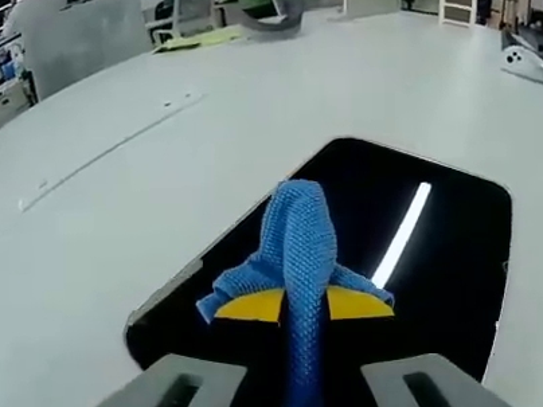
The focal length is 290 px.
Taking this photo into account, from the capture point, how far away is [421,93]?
31.0cm

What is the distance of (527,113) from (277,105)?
0.344 metres

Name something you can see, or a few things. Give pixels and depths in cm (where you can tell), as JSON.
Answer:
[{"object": "blue knitted cleaning cloth", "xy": [299, 254], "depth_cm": 11.8}, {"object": "white table", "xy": [50, 241]}, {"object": "dark rectangular mirror", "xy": [440, 241]}]

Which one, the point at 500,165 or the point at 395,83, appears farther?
the point at 395,83

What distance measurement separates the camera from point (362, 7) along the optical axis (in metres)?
0.921

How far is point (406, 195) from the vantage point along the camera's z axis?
0.177 meters

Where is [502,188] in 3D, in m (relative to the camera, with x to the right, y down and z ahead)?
(0.174, -0.005, 0.163)

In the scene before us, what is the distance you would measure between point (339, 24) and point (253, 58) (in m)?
0.473

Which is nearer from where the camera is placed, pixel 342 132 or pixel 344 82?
pixel 342 132

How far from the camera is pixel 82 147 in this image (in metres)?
0.303

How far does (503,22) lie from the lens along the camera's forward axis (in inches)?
126.46

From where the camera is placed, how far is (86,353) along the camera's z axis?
0.389 ft

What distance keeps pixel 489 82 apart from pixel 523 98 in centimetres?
7.0

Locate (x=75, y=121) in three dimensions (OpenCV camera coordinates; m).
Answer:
(-0.335, -0.124, 0.383)

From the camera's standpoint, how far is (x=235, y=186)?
0.213m

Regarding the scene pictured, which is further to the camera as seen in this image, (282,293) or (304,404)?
(282,293)

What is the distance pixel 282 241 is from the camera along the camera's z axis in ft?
0.429

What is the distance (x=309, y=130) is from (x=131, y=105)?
11.66 inches
